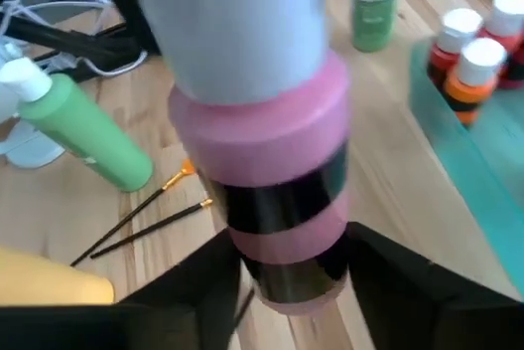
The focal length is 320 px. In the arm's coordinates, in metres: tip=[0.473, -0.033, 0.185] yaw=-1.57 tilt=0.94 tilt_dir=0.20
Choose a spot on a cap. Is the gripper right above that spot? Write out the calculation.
Cap: pixel (22, 76)
Spot straight below the gripper: (300, 233)
Gap right in the picture ≈ -0.207 m
Gap up in the picture ≈ 0.151 m
Picture right, in the arm's axes = (cos(yaw), sin(yaw)) = (cos(-1.57), sin(-1.57)) = (0.001, -1.000)
Picture up, in the arm's axes = (-sin(yaw), cos(yaw)) = (1.000, 0.001)
Move = gap right × picture right + gap up × picture up = -0.207 × (0.001, -1.000) + 0.151 × (1.000, 0.001) = (0.151, 0.207) m
Goal = tip + move = (0.473, -0.033) + (0.151, 0.207) = (0.624, 0.174) m
Length of the move = √(0.151² + 0.207²) = 0.256 m
Lined up (within 0.02 m)? 0.256 ≥ 0.02, so no
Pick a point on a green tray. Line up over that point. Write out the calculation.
Green tray: pixel (496, 155)
Spot straight below the gripper: (300, 233)
Gap right in the picture ≈ 0.157 m
Gap up in the picture ≈ 0.132 m
Picture right, in the arm's axes = (cos(yaw), sin(yaw)) = (cos(-1.57), sin(-1.57)) = (0.001, -1.000)
Picture up, in the arm's axes = (-sin(yaw), cos(yaw)) = (1.000, 0.001)
Move = gap right × picture right + gap up × picture up = 0.157 × (0.001, -1.000) + 0.132 × (1.000, 0.001) = (0.132, -0.157) m
Goal = tip + move = (0.473, -0.033) + (0.132, -0.157) = (0.605, -0.190) m
Length of the move = √(0.132² + (-0.157)²) = 0.205 m
Lined up before the move (within 0.02 m)? 0.205 ≥ 0.02, so no
